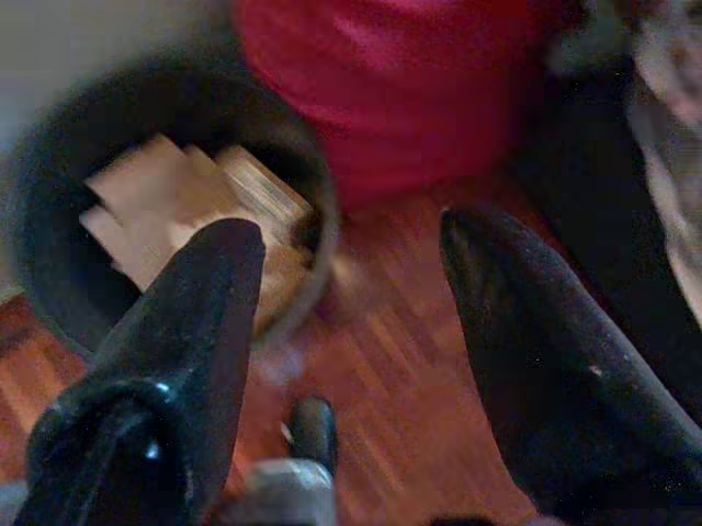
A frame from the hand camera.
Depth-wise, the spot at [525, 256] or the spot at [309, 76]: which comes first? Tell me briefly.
The spot at [525, 256], I think.

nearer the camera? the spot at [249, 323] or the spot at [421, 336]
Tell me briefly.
I'd say the spot at [249, 323].

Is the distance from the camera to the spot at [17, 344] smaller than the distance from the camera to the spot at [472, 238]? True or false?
False.

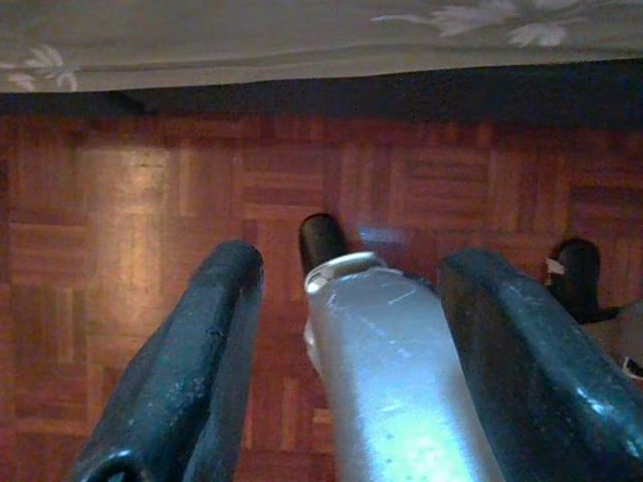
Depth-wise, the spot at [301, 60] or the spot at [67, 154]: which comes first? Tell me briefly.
The spot at [301, 60], I think.

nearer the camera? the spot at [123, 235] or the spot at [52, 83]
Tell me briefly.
I'd say the spot at [52, 83].

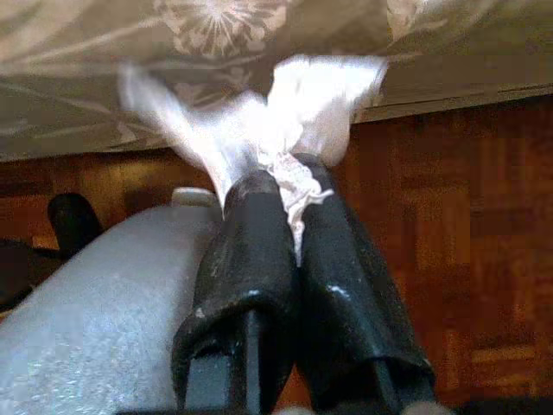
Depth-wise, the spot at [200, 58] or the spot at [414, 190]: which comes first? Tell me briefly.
The spot at [200, 58], I think.

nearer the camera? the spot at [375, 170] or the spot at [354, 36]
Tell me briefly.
I'd say the spot at [354, 36].

